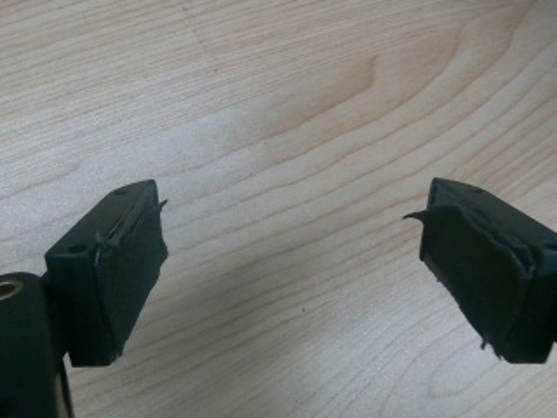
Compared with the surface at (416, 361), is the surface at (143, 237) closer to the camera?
Yes

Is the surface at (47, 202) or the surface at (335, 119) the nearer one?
The surface at (47, 202)

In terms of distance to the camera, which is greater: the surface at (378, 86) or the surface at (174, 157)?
The surface at (378, 86)

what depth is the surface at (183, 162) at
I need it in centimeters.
14.5 cm

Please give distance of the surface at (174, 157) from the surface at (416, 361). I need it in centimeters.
11.9 cm

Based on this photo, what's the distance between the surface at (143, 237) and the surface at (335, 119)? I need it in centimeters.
10.2 cm

